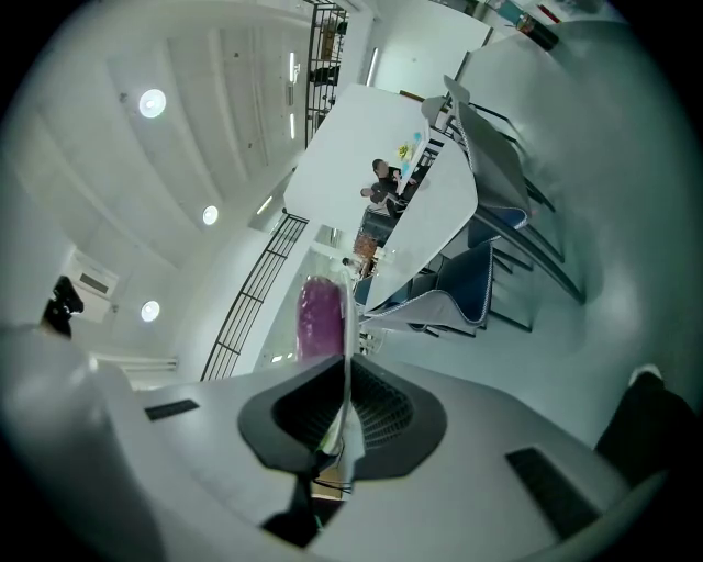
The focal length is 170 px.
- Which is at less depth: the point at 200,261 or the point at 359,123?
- the point at 359,123
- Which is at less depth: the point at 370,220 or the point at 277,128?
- the point at 370,220
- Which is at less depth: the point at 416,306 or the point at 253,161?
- the point at 416,306
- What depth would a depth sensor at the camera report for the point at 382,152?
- 288 centimetres
